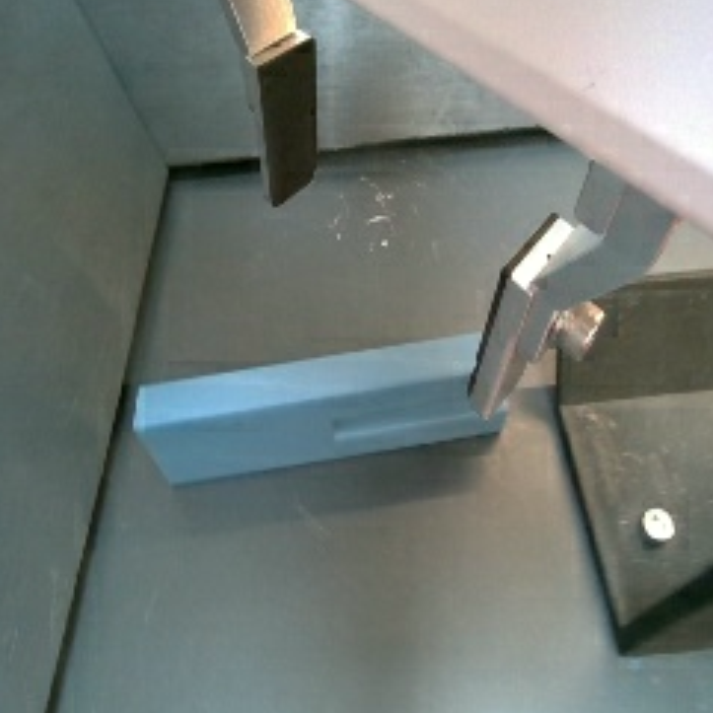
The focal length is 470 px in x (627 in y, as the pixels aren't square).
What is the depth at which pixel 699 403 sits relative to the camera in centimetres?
20.5

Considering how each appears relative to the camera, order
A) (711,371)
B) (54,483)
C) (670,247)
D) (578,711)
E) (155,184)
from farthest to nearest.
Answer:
(155,184) → (670,247) → (711,371) → (54,483) → (578,711)

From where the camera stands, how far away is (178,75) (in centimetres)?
28.7

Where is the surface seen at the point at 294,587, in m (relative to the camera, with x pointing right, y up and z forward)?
(-0.025, -0.069, 0.184)

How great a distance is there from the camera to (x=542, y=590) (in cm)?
18.0

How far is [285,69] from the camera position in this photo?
15.3 cm

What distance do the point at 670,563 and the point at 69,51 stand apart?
352 millimetres

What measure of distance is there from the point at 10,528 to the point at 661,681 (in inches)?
9.53

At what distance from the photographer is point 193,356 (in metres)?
0.237

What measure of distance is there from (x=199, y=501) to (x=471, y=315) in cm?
14.9

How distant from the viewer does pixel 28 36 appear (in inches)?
9.57

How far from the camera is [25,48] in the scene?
9.43 inches

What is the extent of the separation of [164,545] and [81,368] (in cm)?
7.4

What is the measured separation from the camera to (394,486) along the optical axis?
20.1 cm

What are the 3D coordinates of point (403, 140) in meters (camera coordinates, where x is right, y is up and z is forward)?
(0.030, 0.103, 0.295)

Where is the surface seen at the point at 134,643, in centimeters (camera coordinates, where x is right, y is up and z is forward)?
(-8.6, -8.4, 17.6)

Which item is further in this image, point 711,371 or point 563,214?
point 563,214

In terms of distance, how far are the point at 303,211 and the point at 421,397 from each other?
138mm

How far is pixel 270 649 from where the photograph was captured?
0.174 meters

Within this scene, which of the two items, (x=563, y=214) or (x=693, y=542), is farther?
(x=563, y=214)

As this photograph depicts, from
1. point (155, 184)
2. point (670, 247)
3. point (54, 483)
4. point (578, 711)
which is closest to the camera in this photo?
point (578, 711)

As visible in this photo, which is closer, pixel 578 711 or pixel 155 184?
pixel 578 711

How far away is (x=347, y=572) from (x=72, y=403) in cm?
13.3
